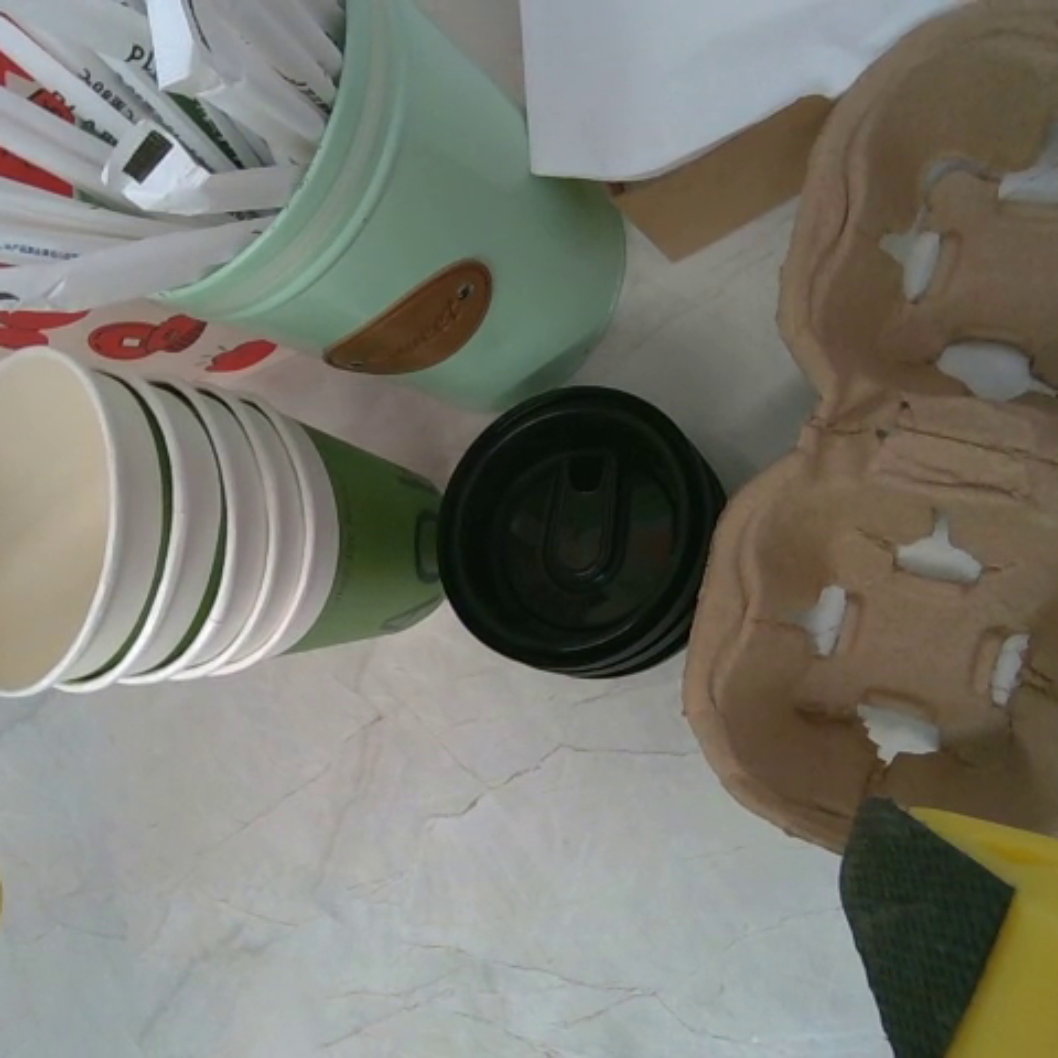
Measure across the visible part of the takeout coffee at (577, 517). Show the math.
Physical size ≈ 9.2 cm
Opposite edges: (537, 669), (612, 390)
Apparent size = sqrt((612 - 537)^2 + (669 - 390)^2) = 289 px
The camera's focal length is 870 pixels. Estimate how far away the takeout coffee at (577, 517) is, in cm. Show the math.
Distance = focal length * physical size / apparent size = 870 * 9.2 / 289 = 27.7 cm
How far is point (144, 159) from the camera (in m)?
0.164
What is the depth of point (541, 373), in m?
0.314
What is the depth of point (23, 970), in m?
0.500
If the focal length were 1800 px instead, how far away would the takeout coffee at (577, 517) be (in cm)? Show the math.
Distance = focal length * physical size / apparent size = 1800 * 9.2 / 289 = 57.3 cm
